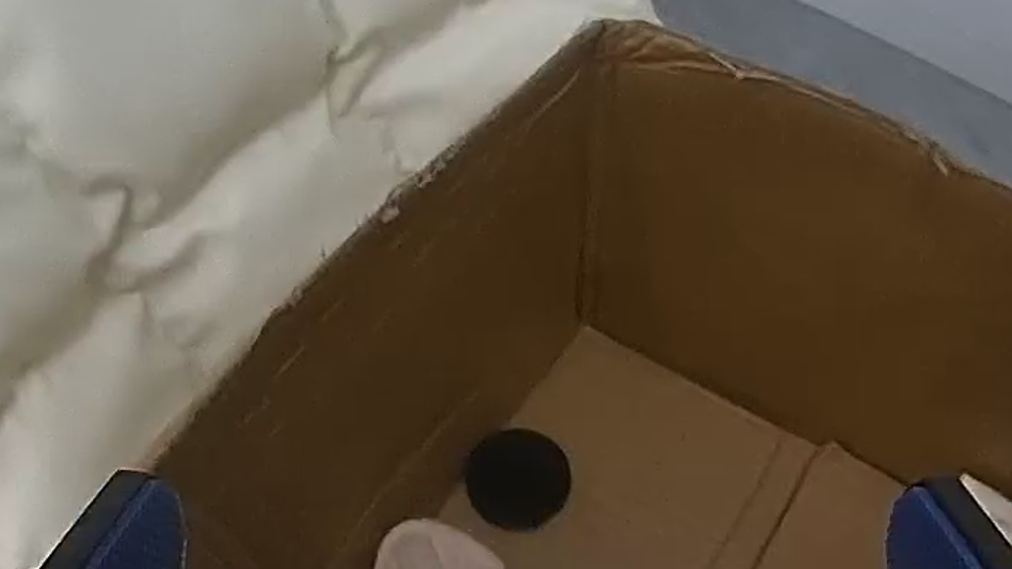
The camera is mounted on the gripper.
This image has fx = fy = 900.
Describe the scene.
The camera looks down into an open brown container with worn edges, and a few things are visible inside it. Puffy cream fabric lies along the left side, and a grey surface shows at the top right. Two blue gripper tips poke in at the bottom corners.

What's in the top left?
It's puffy, wrinkled cream fabric, like a quilt or padded cushion.

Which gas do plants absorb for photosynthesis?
Carbon dioxide.

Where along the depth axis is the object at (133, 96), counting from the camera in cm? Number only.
35.9

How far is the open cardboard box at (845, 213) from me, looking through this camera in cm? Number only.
33.9

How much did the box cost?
Can't tell from the photo.

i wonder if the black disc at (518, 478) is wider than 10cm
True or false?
false

